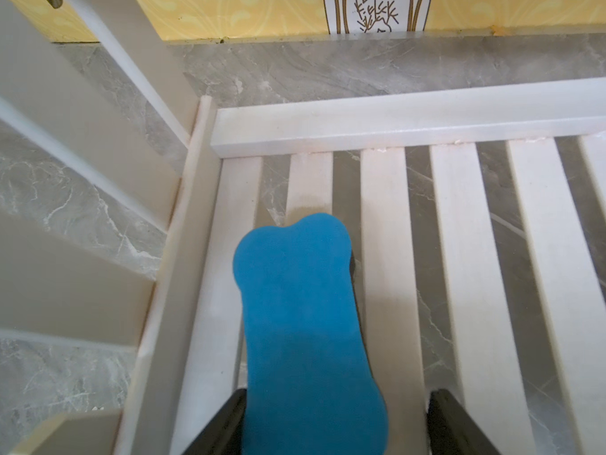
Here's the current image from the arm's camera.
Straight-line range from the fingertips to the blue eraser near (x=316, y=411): 2 centimetres.
